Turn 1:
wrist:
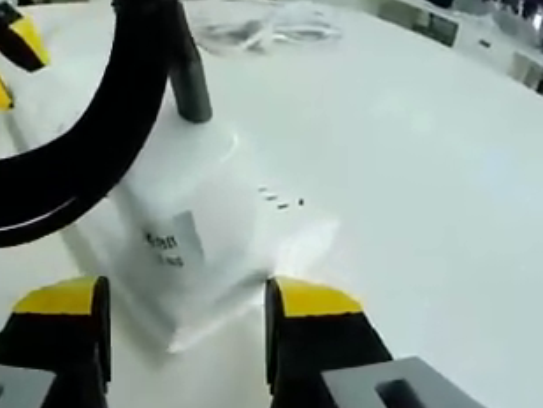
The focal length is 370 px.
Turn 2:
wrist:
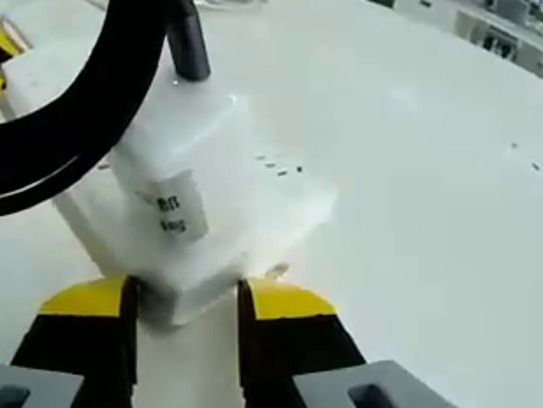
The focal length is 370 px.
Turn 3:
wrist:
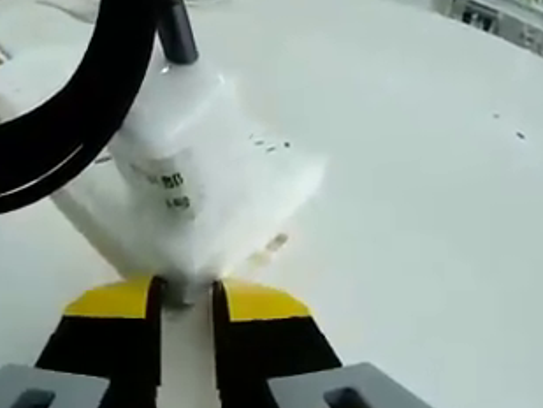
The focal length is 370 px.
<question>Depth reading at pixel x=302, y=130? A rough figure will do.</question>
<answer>24 centimeters.</answer>
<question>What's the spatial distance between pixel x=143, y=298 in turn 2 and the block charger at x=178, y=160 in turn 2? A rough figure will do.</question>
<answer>6 centimeters.</answer>
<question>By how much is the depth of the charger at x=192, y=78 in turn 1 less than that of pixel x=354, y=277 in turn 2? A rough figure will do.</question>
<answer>8 centimeters.</answer>
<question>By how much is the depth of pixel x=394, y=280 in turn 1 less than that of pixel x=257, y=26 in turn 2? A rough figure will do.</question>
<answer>25 centimeters.</answer>
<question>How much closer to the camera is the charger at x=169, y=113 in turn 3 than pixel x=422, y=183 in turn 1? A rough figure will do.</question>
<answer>18 centimeters.</answer>
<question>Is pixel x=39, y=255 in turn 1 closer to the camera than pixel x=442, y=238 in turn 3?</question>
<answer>Yep.</answer>
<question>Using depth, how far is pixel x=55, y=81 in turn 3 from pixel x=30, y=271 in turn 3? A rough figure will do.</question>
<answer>12 centimeters.</answer>
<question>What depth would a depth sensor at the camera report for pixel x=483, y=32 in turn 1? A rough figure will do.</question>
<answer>187 centimeters.</answer>
